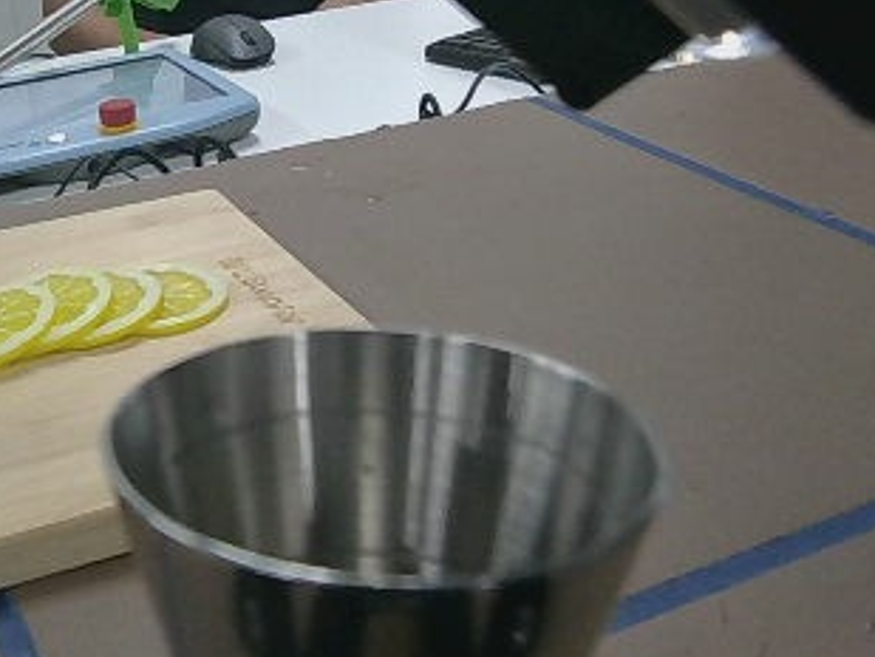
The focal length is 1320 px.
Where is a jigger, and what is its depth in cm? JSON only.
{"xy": [383, 522], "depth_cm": 14.6}
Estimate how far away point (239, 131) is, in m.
1.06
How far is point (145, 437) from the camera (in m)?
0.13
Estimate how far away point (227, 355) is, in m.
0.14
